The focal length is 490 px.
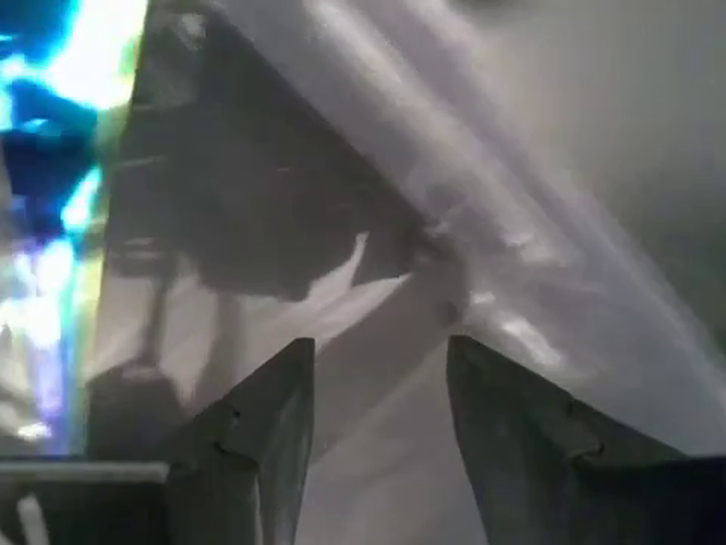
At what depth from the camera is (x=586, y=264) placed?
0.156m

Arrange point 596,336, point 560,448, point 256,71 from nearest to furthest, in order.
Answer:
1. point 560,448
2. point 256,71
3. point 596,336

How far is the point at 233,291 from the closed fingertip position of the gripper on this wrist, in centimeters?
5.4

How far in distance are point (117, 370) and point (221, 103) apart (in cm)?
8.4

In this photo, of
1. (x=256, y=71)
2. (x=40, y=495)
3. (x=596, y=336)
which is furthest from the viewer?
(x=596, y=336)

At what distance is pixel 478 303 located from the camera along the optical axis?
155mm

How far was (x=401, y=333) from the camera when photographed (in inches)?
6.08

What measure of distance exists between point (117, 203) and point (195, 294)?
0.033 metres

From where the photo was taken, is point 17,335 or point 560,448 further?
point 17,335

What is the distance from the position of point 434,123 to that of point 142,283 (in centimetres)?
9.2

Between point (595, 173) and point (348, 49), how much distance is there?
0.259 ft

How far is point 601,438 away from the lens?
65 millimetres

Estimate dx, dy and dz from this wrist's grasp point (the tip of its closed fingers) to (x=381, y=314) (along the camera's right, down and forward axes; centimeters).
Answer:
(0.2, -0.7, 4.2)

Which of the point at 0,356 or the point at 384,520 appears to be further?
the point at 384,520

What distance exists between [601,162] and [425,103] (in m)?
0.055

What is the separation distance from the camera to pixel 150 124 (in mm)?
122

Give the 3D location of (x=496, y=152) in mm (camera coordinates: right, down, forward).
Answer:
(37, -33, 139)

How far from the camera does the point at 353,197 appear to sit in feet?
0.451

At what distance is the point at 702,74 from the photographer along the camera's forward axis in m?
0.141

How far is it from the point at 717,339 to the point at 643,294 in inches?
1.41

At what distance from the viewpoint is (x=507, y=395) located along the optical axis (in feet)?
0.254

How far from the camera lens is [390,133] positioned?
0.133 metres

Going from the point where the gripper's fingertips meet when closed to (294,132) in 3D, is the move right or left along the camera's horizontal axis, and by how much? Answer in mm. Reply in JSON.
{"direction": "left", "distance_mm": 22}

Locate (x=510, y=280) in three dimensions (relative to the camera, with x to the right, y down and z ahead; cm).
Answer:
(4.5, 0.3, 15.4)

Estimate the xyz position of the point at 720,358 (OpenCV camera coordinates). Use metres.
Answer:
(0.124, 0.030, 0.177)

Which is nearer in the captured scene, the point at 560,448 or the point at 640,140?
the point at 560,448

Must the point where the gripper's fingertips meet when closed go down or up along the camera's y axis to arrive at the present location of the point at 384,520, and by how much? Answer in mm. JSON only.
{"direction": "down", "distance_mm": 72}
